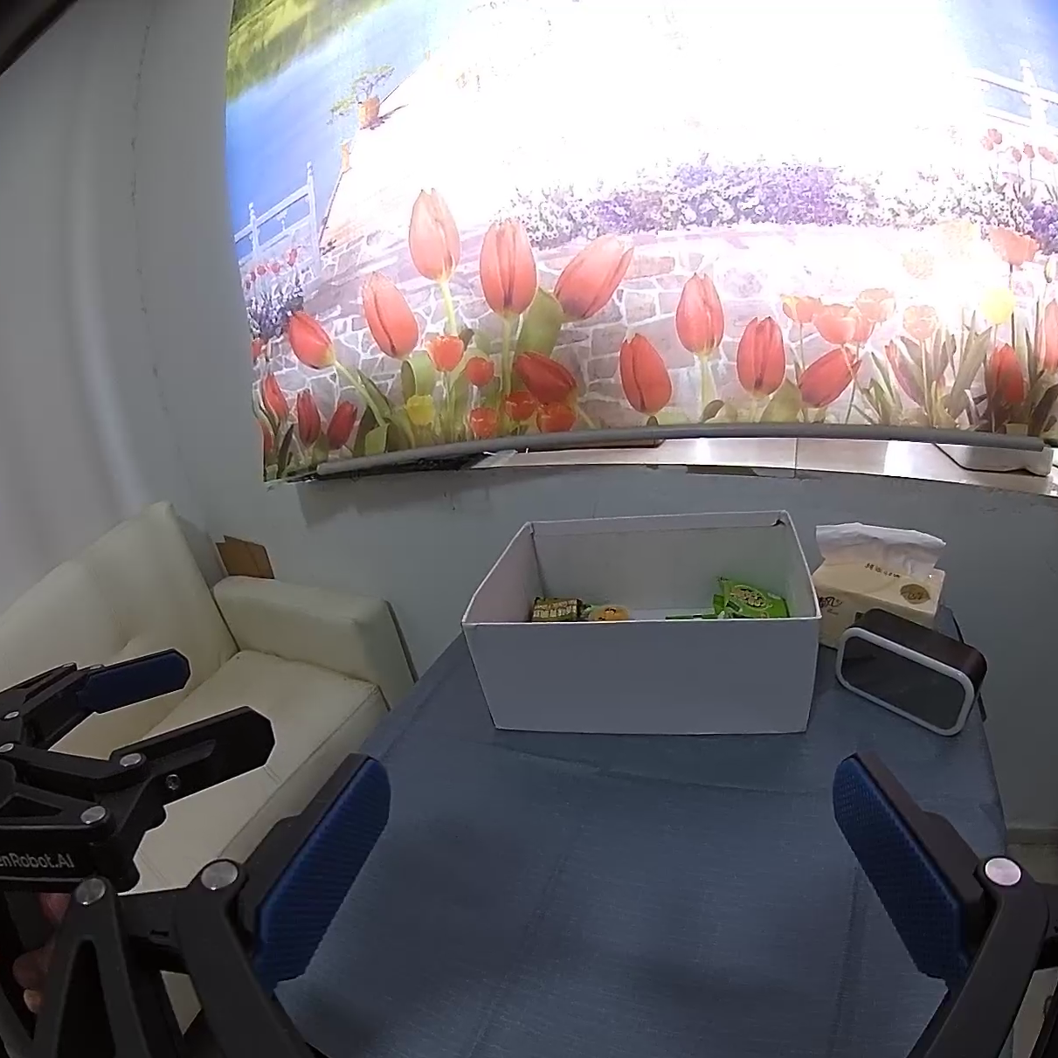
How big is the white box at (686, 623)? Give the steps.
Actual size ≈ 27.5 cm
Endpoints: (463, 625), (818, 622)
Apparent size = √((818 − 463)² + (625 − 622)²) = 355 px
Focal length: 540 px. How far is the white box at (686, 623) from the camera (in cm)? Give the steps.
Depth = focal length × actual size / apparent size = 540 × 27.5 / 355 = 41.8 cm
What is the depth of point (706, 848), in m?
0.35
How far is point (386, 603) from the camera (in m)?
1.01
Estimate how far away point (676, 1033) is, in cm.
23.7
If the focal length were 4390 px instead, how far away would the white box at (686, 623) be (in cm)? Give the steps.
Depth = focal length × actual size / apparent size = 4390 × 27.5 / 355 = 340.1 cm
